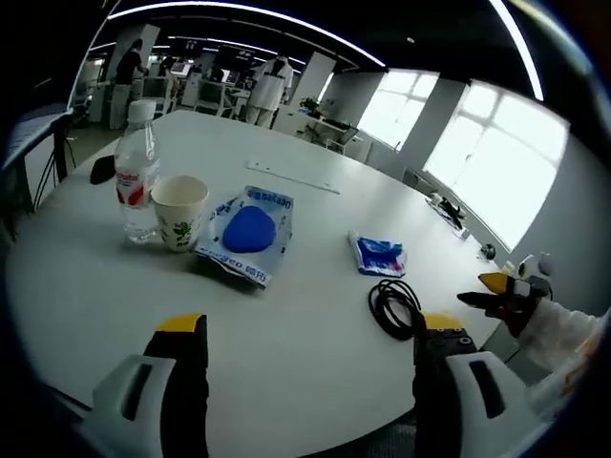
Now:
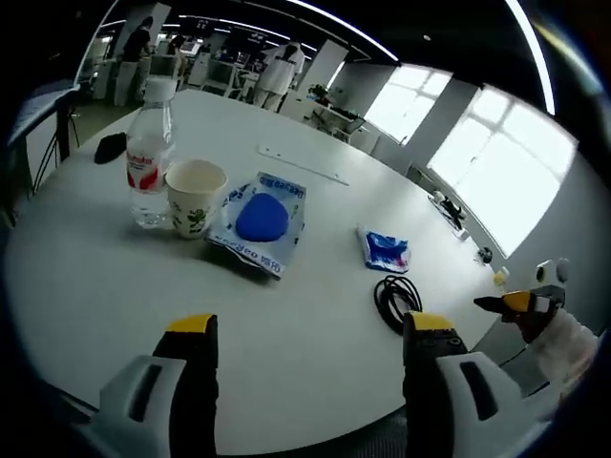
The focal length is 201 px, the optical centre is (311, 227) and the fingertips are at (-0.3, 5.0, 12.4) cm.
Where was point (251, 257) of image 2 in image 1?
[235, 267]
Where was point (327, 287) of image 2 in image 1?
[318, 295]
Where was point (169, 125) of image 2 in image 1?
[151, 143]
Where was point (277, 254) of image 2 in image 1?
[263, 264]
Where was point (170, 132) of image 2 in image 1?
[153, 149]
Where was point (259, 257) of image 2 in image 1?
[244, 267]
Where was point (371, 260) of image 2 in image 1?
[364, 266]
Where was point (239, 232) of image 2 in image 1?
[226, 244]
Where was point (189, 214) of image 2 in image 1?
[174, 227]
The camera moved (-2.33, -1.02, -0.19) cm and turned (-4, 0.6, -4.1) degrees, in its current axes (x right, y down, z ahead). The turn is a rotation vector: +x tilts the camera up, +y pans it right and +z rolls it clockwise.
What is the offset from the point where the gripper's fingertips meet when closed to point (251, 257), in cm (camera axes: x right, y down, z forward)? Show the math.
Match in image 1: (235, 267)
Lens distortion: too large to triangulate
Estimated depth ≈ 22.7 cm
Right of the camera ≈ -7.0 cm
Down from the camera ≈ 3.5 cm
Offset = (right, down, depth) - fingertips = (-7.0, 3.5, 22.7) - (-0.3, 5.0, 12.4) = (-6.7, -1.5, 10.3) cm
Between the fingers? no
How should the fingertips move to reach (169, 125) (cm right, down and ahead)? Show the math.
Match in image 1: (151, 143)
Lens distortion: too large to triangulate
Estimated depth ≈ 14.1 cm
Right of the camera ≈ -13.8 cm
Down from the camera ≈ -10.0 cm
Offset = (right, down, depth) - fingertips = (-13.8, -10.0, 14.1) - (-0.3, 5.0, 12.4) = (-13.5, -15.0, 1.7) cm
Between the fingers? no
